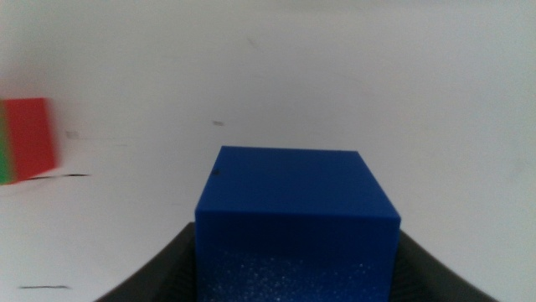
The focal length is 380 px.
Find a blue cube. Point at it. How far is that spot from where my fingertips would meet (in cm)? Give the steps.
Where the fingertips would meet: pixel (289, 251), depth: about 11.9 cm
Blue cube: pixel (298, 218), depth: about 10.2 cm
Forward = object depth - fingertip depth = 10.2 - 11.9 = -1.7 cm
Right of the fingertips: about 0.2 cm
Down from the fingertips: about -1.3 cm
Straight-line distance = sqrt(forward^2 + right^2 + down^2) = sqrt((-1.7)^2 + 0.2^2 + (-1.3)^2) = 2.1 cm
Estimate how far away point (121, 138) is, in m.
0.28
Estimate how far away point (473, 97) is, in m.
0.27
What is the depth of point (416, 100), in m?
0.27
